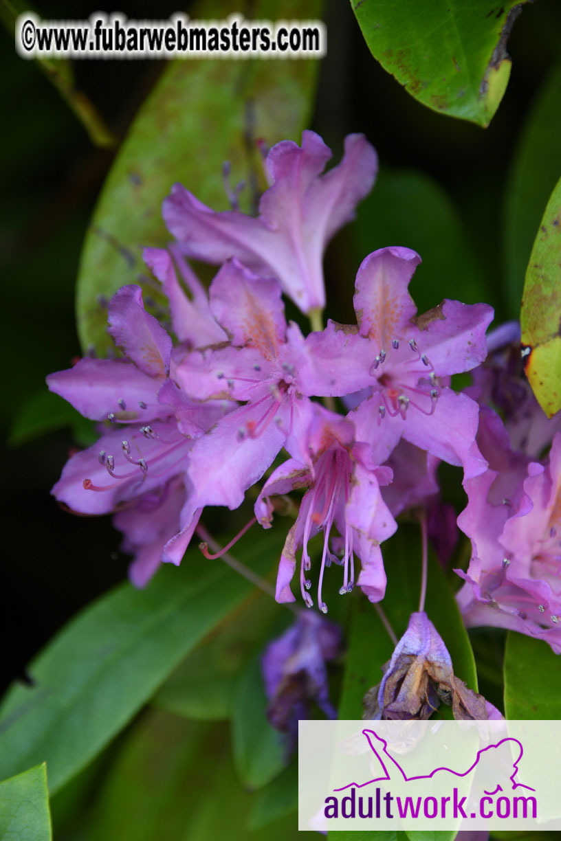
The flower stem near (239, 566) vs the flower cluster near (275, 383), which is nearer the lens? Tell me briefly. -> It's the flower cluster.
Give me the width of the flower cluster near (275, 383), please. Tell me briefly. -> 133 mm wide.
